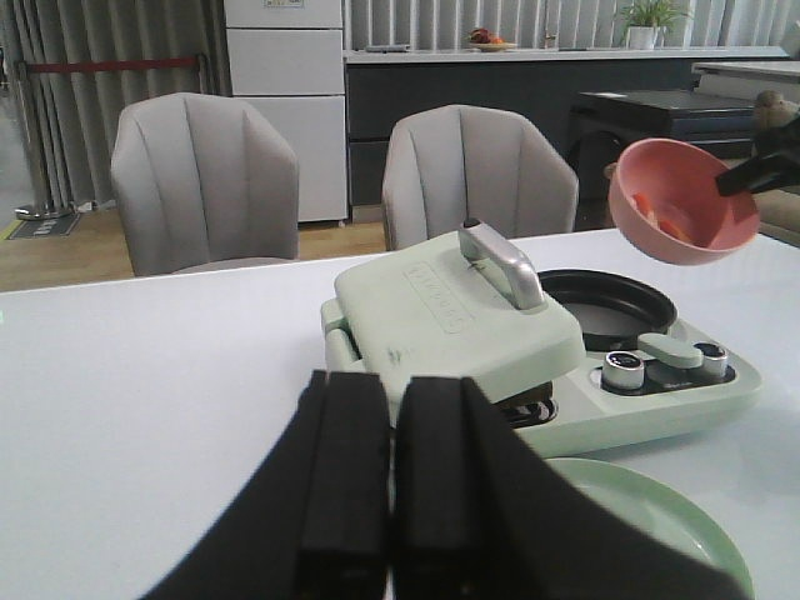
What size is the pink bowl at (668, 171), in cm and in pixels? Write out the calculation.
Physical size ≈ 12.9 cm
Opposite edges: (626, 148), (725, 256)
Size in pixels = √((725 - 626)² + (256 - 148)²) = 147 px
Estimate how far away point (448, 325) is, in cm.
50.8
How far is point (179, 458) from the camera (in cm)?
53.1
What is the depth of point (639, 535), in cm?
6.7
